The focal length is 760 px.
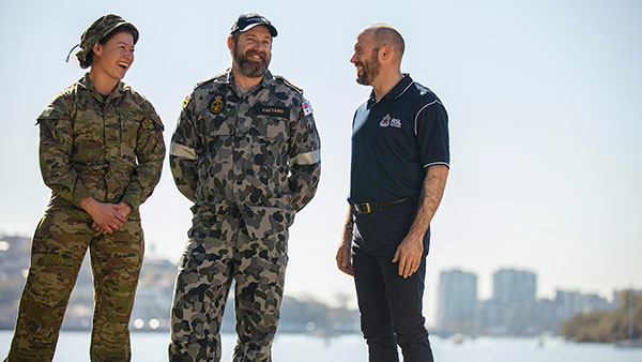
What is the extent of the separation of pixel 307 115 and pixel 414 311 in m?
1.31

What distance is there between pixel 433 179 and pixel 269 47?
1228 millimetres

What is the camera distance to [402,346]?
174 inches

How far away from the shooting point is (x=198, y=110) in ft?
14.4

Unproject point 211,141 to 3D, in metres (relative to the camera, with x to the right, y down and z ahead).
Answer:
(-0.63, -0.22, 4.31)

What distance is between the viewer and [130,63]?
4.53 metres

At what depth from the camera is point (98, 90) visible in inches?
179

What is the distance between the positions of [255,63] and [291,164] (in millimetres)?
632

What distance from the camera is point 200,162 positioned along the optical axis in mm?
4320

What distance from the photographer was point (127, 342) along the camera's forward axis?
14.8 feet

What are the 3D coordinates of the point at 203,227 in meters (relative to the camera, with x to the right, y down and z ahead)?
(-0.65, 0.26, 4.17)

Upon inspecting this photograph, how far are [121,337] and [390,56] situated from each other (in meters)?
2.36

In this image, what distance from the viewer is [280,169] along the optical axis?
4.34 m

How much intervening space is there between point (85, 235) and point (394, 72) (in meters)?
2.13

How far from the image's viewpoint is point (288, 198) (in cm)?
432

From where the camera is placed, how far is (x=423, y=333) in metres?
4.40

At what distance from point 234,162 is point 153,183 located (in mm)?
660

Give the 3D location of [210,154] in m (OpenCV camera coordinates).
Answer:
(-0.63, -0.15, 4.29)
